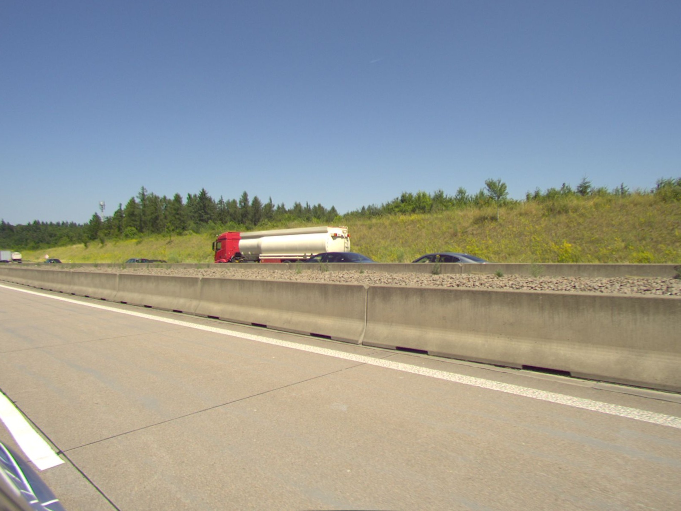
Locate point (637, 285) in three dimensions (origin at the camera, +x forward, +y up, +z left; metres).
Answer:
(6.22, -0.43, -4.44)

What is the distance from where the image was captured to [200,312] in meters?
11.3

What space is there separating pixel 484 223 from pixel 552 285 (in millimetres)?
29246

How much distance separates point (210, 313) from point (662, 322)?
9.37 meters

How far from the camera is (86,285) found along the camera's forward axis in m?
18.3

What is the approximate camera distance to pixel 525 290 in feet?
22.9

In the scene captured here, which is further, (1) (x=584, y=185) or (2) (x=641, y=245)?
(1) (x=584, y=185)

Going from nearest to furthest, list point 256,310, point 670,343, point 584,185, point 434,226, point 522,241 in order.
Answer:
point 670,343 → point 256,310 → point 522,241 → point 434,226 → point 584,185

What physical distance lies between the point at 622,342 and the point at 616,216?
28.3 m

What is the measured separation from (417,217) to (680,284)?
35017mm

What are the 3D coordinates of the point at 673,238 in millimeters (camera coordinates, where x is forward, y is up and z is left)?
(24326, 957, -19549)

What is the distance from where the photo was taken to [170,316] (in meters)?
11.7

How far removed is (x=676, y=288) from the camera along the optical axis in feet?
18.9

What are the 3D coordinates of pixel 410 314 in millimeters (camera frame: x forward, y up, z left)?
(6838, -921, -1140)

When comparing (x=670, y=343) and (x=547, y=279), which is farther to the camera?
(x=547, y=279)

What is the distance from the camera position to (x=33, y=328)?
32.2 ft

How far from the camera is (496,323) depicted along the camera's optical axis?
5904mm

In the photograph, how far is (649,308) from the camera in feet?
15.8

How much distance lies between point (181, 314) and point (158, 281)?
2100 mm

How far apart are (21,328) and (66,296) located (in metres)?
10.7

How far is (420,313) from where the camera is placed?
6.69 meters

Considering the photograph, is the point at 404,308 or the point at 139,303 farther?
the point at 139,303

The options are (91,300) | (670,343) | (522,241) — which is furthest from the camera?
(522,241)
